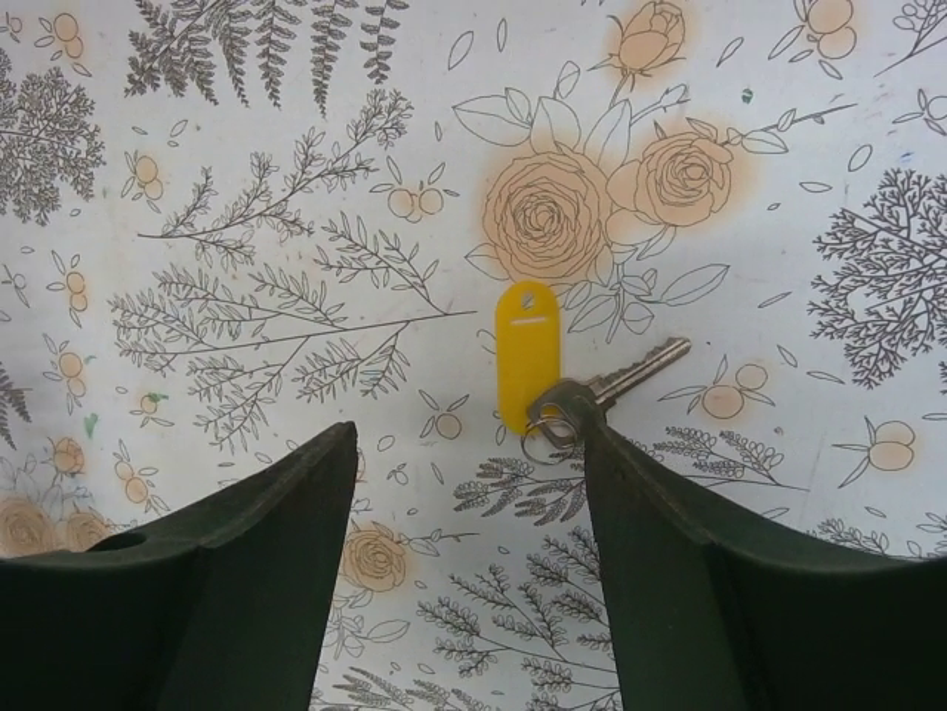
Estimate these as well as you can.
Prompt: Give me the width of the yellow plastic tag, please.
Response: 2.0 centimetres.

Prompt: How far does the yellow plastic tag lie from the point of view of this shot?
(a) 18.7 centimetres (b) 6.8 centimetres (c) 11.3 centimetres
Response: (a) 18.7 centimetres

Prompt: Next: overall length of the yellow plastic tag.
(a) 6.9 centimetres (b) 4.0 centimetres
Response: (b) 4.0 centimetres

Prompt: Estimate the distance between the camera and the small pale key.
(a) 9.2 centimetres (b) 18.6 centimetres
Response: (b) 18.6 centimetres

